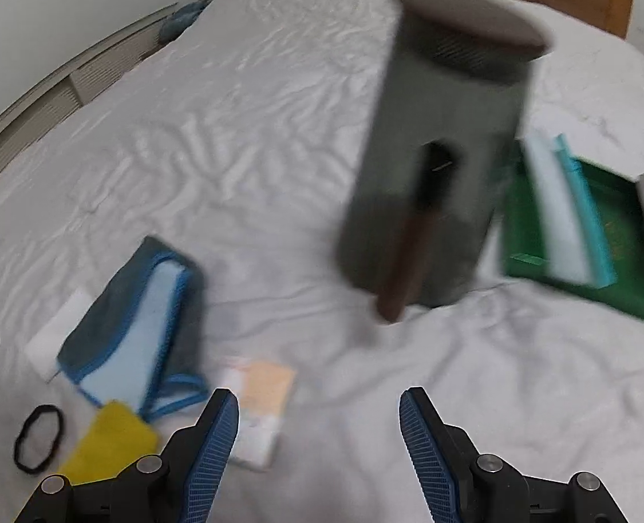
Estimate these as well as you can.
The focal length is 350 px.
1. In this picture, how far from the camera is the spot at pixel (x=292, y=470)?
roughly 8.5 inches
2. distance camera the spot at pixel (x=453, y=451)
roughly 3.0 inches
3. Has the spot at pixel (x=435, y=434) got more than 2 inches of space between it and the camera?
yes
4. For the spot at pixel (x=302, y=300) and the spot at pixel (x=575, y=439), whose distance to the camera is larger?
the spot at pixel (x=302, y=300)
5. Please tell me the depth of the spot at pixel (x=68, y=435) as seen from the camera.
roughly 9.3 inches
